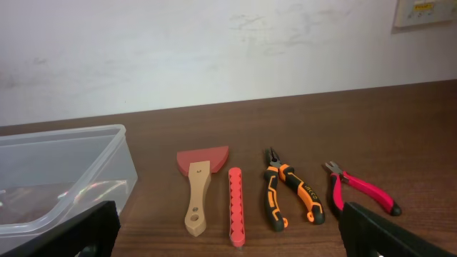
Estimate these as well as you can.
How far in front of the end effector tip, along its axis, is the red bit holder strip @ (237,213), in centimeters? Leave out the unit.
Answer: 14.1
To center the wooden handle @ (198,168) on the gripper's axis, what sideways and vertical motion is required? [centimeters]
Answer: left: 4.6, down: 14.3
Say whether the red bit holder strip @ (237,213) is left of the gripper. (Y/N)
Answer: N
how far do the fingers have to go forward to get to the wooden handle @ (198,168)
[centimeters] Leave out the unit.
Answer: 24.1
